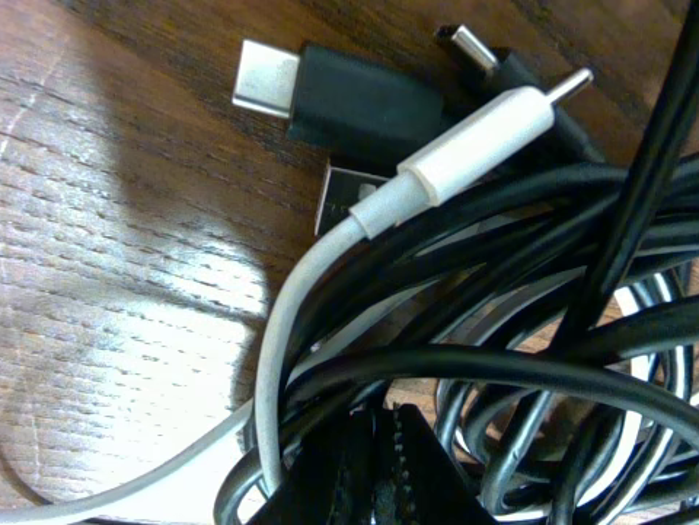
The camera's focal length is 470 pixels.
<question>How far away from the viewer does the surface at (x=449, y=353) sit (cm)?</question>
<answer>7.1 cm.</answer>
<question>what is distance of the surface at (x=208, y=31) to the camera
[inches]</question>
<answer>2.4 in.</answer>
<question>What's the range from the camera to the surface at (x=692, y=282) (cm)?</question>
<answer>9.5 cm.</answer>
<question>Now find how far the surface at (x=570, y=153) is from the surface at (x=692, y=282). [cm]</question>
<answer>5.1 cm.</answer>
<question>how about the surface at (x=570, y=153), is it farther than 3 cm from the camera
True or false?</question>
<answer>True.</answer>
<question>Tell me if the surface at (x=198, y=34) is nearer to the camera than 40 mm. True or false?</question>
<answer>False.</answer>
